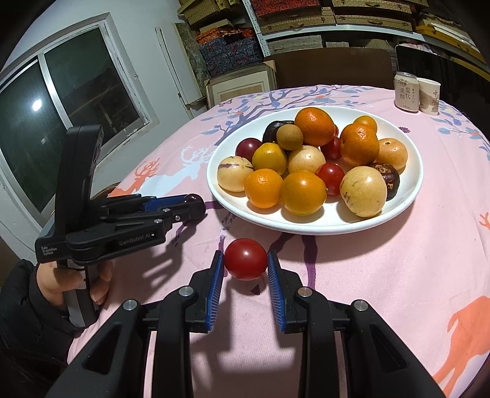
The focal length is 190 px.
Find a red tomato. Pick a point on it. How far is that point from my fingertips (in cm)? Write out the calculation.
Where the fingertips would meet: at (248, 260), depth ≈ 12.9 cm
Red tomato: at (246, 259), depth ≈ 11.7 cm
Ahead = object depth − fingertip depth = 11.7 − 12.9 = -1.2 cm
Right of the fingertips ≈ -0.1 cm
Down from the fingertips ≈ -0.4 cm
Distance = √(ahead² + right² + down²) = √((-1.2)² + (-0.1)² + (-0.4)²) = 1.3 cm
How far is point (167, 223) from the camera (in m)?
0.15
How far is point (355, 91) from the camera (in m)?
0.39
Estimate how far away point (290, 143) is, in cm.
17.3
